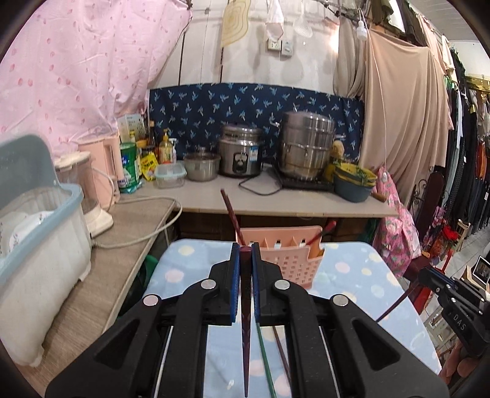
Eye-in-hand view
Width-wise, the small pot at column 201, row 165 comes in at 17.6 centimeters.
